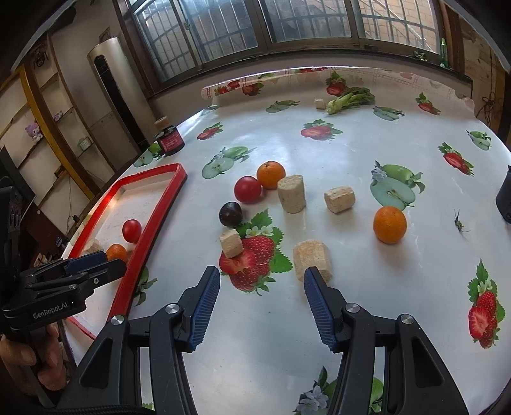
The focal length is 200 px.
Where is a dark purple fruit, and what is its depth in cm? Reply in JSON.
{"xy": [231, 215], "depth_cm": 20.9}
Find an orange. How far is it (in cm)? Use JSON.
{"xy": [389, 223], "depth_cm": 14.6}
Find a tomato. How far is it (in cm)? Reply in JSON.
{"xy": [132, 228], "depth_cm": 23.5}
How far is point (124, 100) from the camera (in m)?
1.240
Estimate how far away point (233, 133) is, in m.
0.391
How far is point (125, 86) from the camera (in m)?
1.187
